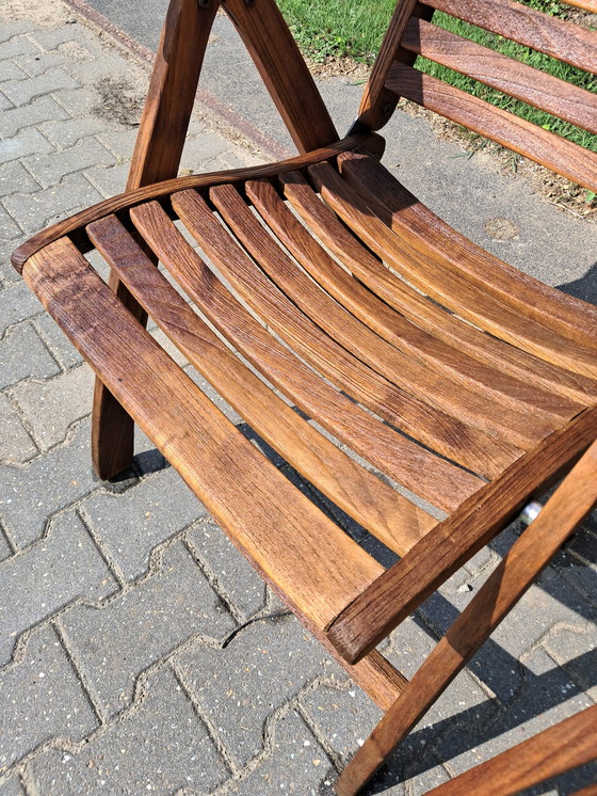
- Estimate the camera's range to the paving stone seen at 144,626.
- Roughly 1290 mm.
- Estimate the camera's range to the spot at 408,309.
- Roughly 1204 mm.
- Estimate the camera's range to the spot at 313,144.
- Roughly 1380 mm.
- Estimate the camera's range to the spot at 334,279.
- Roughly 1222 mm.
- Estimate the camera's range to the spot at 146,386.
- Roughly 1065 mm.
